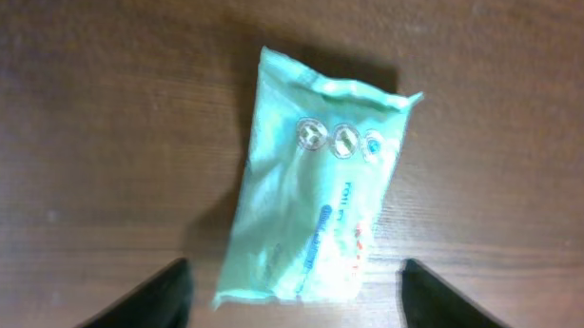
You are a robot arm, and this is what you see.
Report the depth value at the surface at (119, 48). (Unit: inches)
Around 5.0 inches
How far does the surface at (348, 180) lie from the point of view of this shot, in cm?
Around 12.9 centimetres
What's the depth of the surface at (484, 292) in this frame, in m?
Around 0.232 metres
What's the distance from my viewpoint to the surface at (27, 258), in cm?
Around 14.7 centimetres
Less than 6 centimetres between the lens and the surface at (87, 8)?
No
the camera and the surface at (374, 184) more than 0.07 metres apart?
Yes
